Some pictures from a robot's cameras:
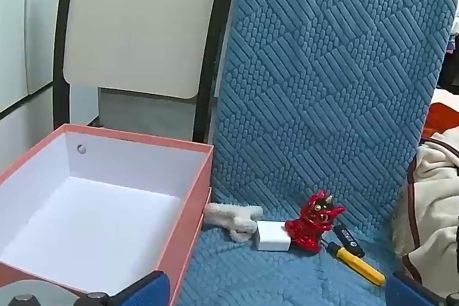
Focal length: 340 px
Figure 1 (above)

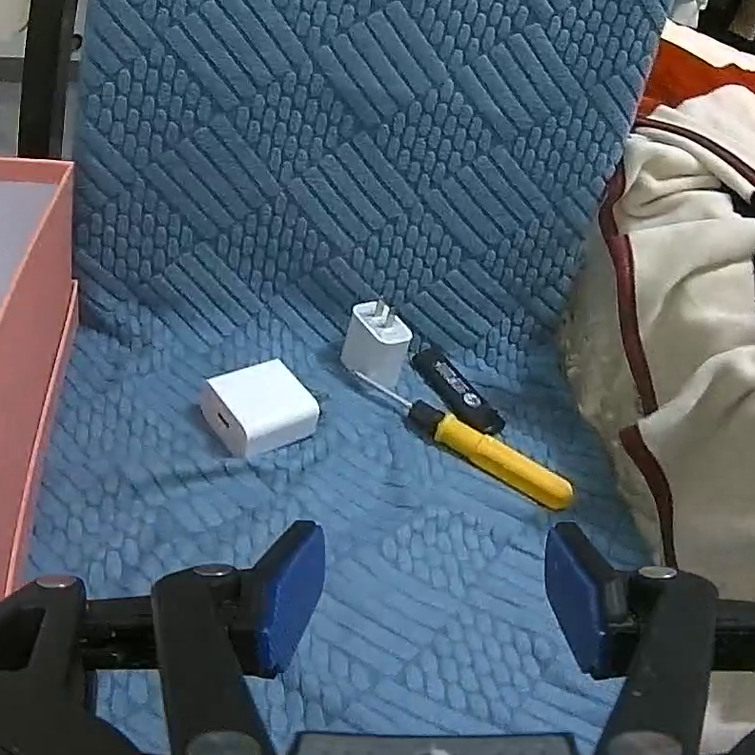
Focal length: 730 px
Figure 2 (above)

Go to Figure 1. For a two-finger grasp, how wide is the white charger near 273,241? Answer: Maybe 6 cm.
